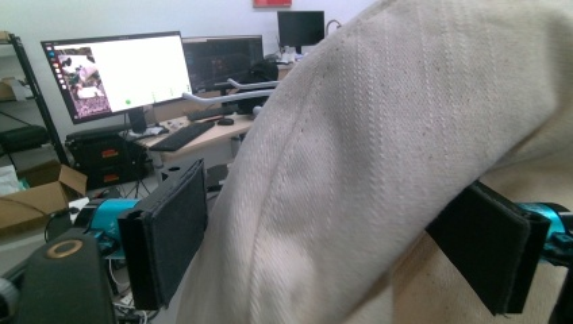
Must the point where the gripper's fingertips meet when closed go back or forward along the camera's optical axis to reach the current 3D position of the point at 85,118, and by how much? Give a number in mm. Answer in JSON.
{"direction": "forward", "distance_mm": 1281}

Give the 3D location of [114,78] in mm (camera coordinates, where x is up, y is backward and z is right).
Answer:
(406, -1425, -843)

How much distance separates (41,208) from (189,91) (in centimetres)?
131.2

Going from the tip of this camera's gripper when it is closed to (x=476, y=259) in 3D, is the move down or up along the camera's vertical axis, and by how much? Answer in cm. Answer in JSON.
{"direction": "down", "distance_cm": 1.8}

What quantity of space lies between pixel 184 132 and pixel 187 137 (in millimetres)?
80

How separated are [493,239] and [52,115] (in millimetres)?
3070

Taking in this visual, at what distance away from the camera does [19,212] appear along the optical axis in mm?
1879

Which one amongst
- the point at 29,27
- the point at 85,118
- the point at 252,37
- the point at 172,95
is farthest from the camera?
the point at 29,27

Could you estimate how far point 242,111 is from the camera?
5.790 feet

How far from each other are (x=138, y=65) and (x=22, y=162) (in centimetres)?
160.8

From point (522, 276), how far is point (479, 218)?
0.050 ft

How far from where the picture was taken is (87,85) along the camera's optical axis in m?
1.362

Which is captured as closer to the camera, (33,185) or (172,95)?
(172,95)

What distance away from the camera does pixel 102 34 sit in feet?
7.862

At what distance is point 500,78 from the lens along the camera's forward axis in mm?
78

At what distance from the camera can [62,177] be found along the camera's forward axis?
82.22 inches

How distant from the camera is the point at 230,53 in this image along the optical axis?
1873 mm

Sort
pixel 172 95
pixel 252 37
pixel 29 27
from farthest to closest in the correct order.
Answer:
pixel 29 27 → pixel 252 37 → pixel 172 95

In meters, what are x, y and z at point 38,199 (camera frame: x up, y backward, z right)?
(-0.245, -1.910, -1.630)

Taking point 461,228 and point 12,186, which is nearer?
point 461,228

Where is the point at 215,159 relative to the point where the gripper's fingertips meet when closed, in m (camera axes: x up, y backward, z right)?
(0.021, -1.931, -0.505)

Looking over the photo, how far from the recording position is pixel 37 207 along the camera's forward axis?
6.291 ft

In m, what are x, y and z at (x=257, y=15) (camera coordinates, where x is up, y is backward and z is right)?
(1.524, -3.038, -0.304)

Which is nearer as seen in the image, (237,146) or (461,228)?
(461,228)

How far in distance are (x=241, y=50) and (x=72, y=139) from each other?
1.548 meters

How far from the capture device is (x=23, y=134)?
2.210 m

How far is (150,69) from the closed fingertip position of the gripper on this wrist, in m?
1.654
